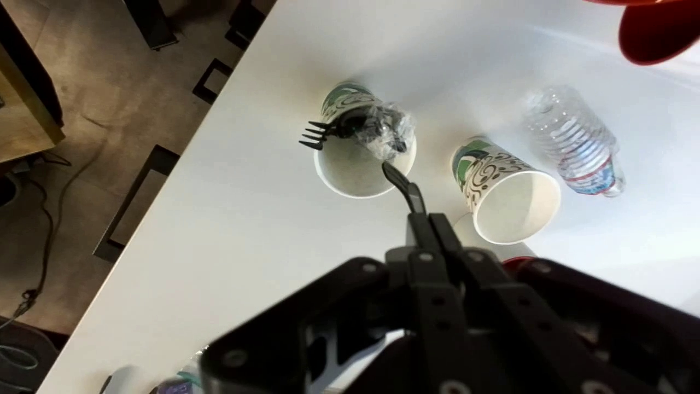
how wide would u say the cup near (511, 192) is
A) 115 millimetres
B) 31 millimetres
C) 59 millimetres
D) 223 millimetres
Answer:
A
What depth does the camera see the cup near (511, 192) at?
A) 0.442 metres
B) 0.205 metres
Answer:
A
